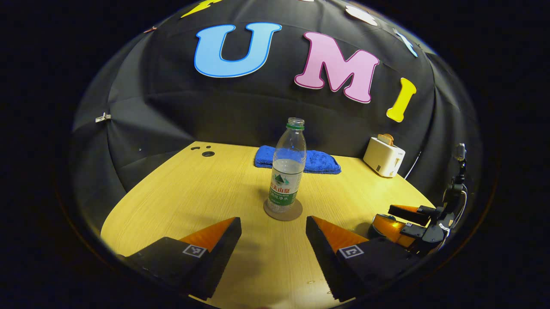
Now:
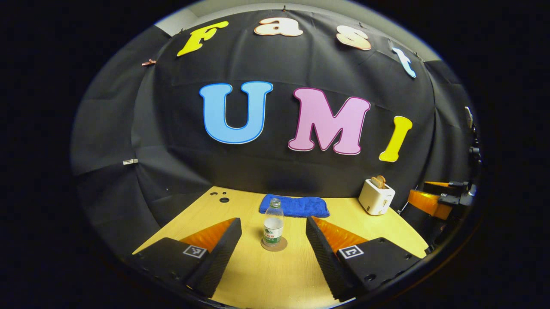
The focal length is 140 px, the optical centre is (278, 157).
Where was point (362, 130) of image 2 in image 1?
[371, 81]
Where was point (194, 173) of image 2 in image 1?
[173, 125]
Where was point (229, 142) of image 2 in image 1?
[222, 76]
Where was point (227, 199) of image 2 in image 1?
[212, 153]
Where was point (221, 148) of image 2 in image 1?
[211, 88]
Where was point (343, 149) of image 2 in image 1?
[354, 94]
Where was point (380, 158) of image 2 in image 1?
[388, 114]
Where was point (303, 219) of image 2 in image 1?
[312, 177]
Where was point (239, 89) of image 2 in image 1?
[243, 28]
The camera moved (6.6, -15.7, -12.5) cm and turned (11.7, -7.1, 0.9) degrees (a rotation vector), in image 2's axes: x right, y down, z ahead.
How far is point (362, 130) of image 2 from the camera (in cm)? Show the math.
Match in image 1: (371, 81)
Lens distortion: too large to triangulate
Depth by eye ≈ 55.7 cm
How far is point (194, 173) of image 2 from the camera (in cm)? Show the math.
Match in image 1: (173, 125)
Lens distortion: too large to triangulate
Depth by eye ≈ 68.0 cm
